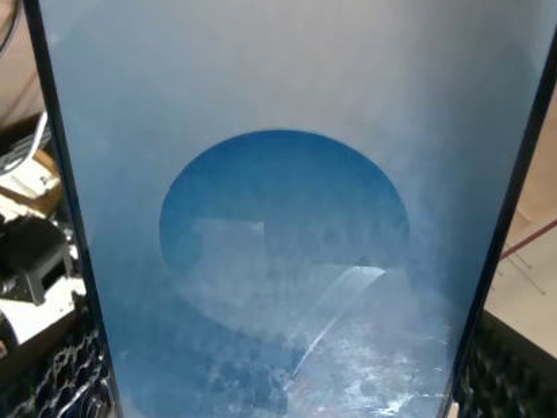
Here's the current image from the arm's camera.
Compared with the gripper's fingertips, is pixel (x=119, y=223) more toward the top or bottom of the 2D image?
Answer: top
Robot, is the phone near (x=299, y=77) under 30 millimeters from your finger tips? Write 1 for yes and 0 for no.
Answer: 0
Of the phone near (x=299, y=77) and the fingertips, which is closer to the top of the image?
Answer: the phone near (x=299, y=77)
